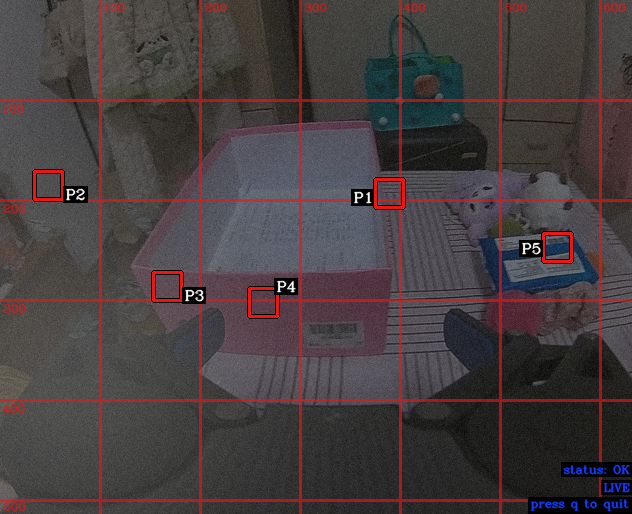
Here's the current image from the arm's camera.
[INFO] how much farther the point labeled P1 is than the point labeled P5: 7 in.
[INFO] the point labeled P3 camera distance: 10 in.
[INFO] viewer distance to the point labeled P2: 41 in.
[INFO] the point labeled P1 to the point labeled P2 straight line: 52 in.
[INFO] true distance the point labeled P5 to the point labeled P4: 12 in.
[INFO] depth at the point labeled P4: 10 in.
